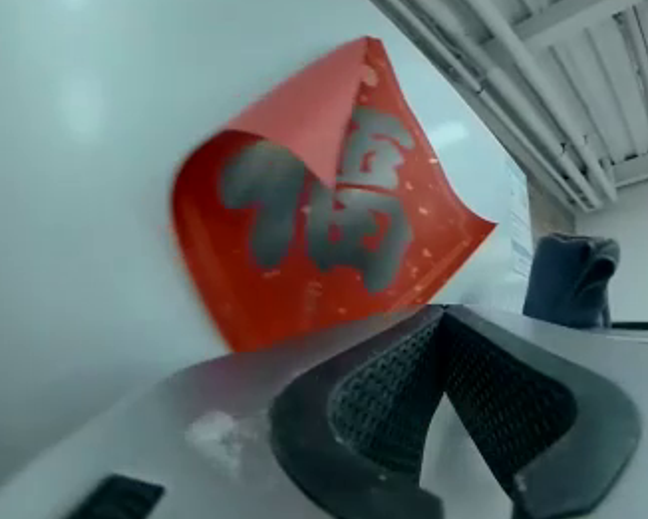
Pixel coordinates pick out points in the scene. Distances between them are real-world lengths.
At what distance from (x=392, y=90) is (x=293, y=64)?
0.065 metres

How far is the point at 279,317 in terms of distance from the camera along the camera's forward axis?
0.115 meters

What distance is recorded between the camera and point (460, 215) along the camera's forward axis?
0.167m

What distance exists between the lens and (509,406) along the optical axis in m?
0.073

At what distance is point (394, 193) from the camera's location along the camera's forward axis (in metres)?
0.149

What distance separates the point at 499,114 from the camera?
1.286 metres

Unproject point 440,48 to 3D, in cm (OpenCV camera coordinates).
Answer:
(45.6, -90.5, 101.8)

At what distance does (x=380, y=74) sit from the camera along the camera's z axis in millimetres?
153

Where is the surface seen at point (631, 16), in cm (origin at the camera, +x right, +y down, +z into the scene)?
(154.0, -120.0, 65.4)

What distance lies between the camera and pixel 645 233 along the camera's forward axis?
5.330 feet

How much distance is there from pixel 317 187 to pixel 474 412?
0.329 feet

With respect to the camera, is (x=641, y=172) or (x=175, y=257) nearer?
(x=175, y=257)

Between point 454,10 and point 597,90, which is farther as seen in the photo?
point 597,90

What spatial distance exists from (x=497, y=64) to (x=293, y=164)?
1506mm

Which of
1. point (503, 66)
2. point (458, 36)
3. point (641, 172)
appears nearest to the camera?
point (458, 36)

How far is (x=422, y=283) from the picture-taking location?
0.488 feet

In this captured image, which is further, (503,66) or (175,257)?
(503,66)

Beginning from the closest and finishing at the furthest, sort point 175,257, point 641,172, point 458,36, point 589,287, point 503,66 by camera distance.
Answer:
1. point 175,257
2. point 589,287
3. point 458,36
4. point 503,66
5. point 641,172

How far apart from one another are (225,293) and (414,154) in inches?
4.74

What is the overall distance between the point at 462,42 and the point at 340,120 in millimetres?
1329

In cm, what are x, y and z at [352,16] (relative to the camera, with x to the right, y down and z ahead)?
(0.7, -14.6, 14.8)

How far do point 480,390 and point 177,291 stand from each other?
0.324 ft

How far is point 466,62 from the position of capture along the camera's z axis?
1.087 metres
